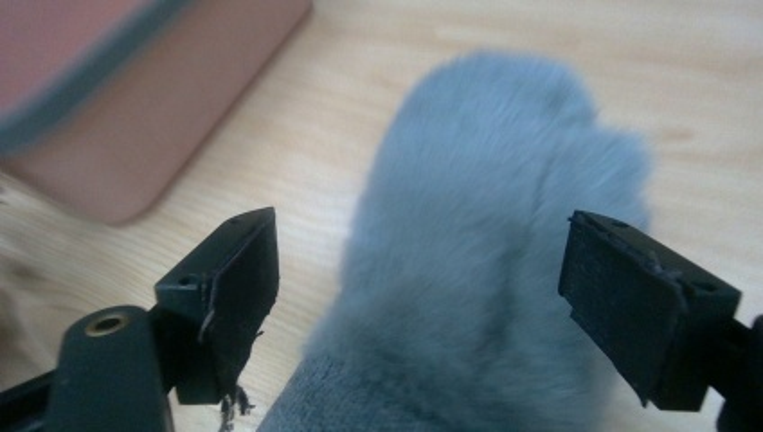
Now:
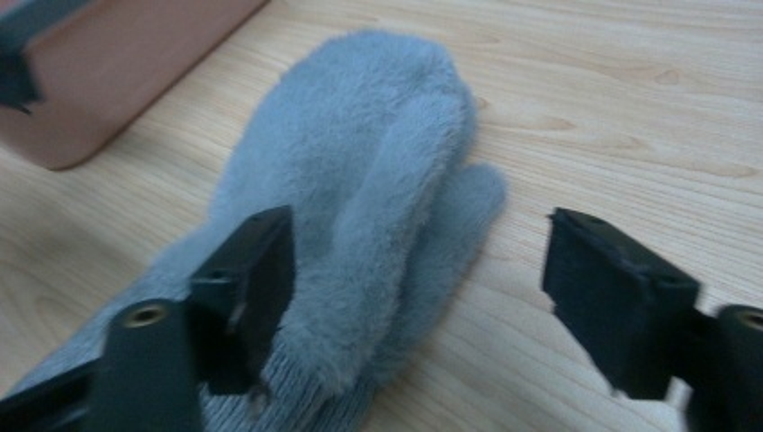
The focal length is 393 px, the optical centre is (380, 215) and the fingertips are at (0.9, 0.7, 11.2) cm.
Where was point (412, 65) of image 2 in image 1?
[546, 92]
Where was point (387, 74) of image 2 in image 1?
[523, 106]
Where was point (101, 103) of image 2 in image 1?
[157, 148]
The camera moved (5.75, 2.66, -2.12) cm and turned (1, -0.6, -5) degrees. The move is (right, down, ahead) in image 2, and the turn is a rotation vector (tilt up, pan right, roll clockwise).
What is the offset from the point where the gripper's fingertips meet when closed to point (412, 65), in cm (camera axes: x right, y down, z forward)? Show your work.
Same point in image 1: (546, 92)
Lens distortion: small
With the camera's turn undone = (546, 92) rotated by (-1, 0.6, 5) degrees = (560, 114)
Shift in x = 560 − 412 = 148 px
Pixels from centre = 560 − 380 = 180 px
Depth = (focal length × move right − pixels from centre × move ahead) ÷ shift = (393 × 5.75 − 180 × (-2.12)) ÷ 148 = (2259.75 − (-381.6)) ÷ 148 = 2641.35 ÷ 148 = 17.8 cm
Right of the camera = (x − centre x) × depth ÷ focal length = (412 − 380) × 17.8 ÷ 393 = 1.4 cm
Down from the camera = (y − centre y) × depth ÷ focal length = (65 − 215) × 17.8 ÷ 393 = -6.8 cm
Offset = (right, down, depth) − fingertips = (1.4, -6.8, 17.8) − (0.9, 0.7, 11.2) = (0.5, -7.5, 6.6) cm
Would closing now pinch that exact spot? no
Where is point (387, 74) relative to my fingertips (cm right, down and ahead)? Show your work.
Same point in image 1: (523, 106)
Lens distortion: small
With the camera's turn undone = (523, 106) rotated by (-1, 0.6, 5) degrees = (536, 126)
Shift in x = 536 − 387 = 149 px
Pixels from centre = 536 − 380 = 156 px
Depth = (focal length × move right − pixels from centre × move ahead) ÷ shift = (393 × 5.75 − 156 × (-2.12)) ÷ 149 = (2259.75 − (-330.72)) ÷ 149 = 2590.47 ÷ 149 = 17.4 cm
Right of the camera = (x − centre x) × depth ÷ focal length = (387 − 380) × 17.4 ÷ 393 = 0.3 cm
Down from the camera = (y − centre y) × depth ÷ focal length = (74 − 215) × 17.4 ÷ 393 = -6.2 cm
Offset = (right, down, depth) − fingertips = (0.3, -6.2, 17.4) − (0.9, 0.7, 11.2) = (-0.6, -6.9, 6.2) cm
Would closing now pinch that exact spot? no
